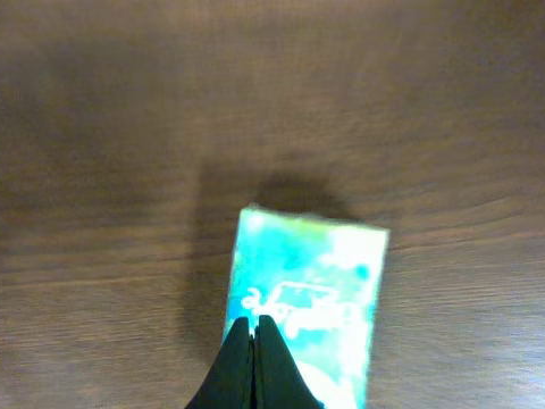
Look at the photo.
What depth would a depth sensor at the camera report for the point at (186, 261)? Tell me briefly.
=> The distance between the lens and the point at (186, 261) is 15.3 centimetres.
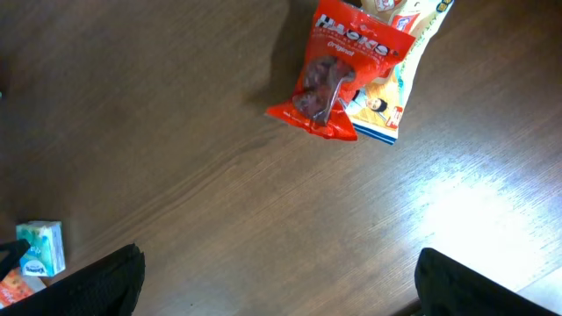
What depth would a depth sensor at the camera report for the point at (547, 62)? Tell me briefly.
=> The distance between the lens and the point at (547, 62) is 36.4 centimetres.
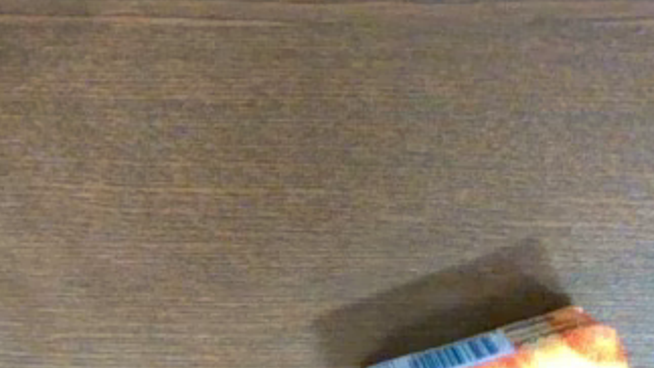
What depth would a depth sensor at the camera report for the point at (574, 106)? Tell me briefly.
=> The distance between the lens and the point at (574, 106) is 21.4 centimetres.
